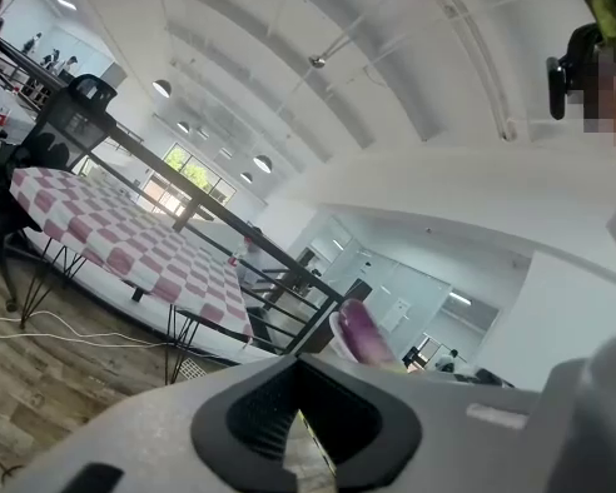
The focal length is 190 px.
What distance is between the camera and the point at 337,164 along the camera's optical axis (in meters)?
4.53

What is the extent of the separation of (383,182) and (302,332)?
2.48m

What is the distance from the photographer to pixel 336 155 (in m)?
4.84

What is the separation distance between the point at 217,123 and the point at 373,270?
670.7 centimetres

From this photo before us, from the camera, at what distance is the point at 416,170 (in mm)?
2457

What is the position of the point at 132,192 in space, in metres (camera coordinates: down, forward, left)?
(-0.395, 0.947, 1.149)

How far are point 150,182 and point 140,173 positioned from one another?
55.0 cm

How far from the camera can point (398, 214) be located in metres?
2.36

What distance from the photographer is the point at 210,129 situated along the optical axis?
17.913ft

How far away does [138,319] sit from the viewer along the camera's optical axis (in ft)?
3.24

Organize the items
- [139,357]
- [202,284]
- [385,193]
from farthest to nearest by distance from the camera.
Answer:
[385,193] > [139,357] > [202,284]

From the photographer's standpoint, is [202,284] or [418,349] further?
[418,349]

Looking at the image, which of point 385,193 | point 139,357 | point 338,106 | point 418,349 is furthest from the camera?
point 418,349

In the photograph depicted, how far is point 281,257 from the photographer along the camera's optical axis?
1493 mm

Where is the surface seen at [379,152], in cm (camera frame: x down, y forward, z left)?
(-186.1, 346.9, -141.3)

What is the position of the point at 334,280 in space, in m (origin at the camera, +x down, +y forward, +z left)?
(0.947, 5.162, -0.754)

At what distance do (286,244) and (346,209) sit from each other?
160.2 cm

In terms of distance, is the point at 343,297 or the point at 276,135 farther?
the point at 276,135

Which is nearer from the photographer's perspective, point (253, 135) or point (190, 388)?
point (190, 388)

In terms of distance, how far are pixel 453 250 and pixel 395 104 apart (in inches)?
110.29

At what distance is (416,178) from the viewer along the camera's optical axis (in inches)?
93.40

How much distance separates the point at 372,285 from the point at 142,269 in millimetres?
4510

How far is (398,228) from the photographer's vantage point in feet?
14.53
